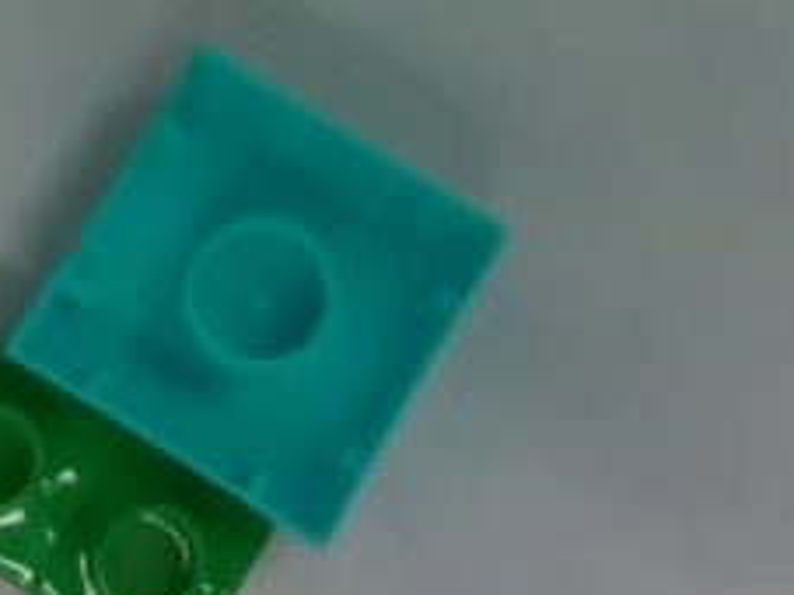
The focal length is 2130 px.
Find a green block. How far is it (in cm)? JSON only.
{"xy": [68, 505], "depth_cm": 17.5}
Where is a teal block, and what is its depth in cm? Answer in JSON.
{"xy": [260, 288], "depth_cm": 18.0}
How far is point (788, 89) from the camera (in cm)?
19.4
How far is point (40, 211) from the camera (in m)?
0.188
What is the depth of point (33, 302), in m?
0.186
